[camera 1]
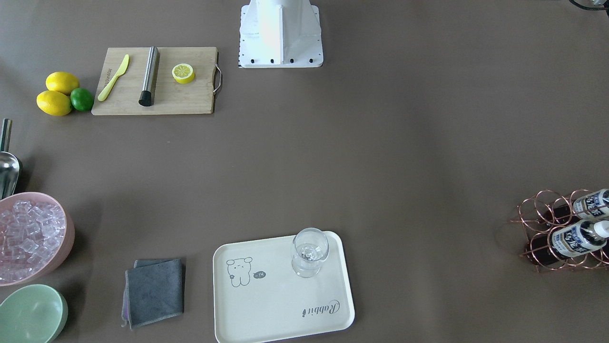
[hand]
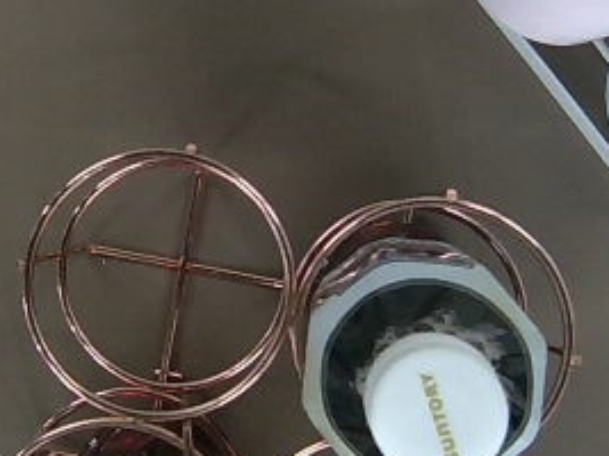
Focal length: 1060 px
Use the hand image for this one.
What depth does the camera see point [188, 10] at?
45 cm

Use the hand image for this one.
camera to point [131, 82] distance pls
45 cm

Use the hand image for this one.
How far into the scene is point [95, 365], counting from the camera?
45 cm

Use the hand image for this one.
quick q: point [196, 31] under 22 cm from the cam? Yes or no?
no

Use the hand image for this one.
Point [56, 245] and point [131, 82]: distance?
8 cm

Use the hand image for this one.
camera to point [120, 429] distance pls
42 cm

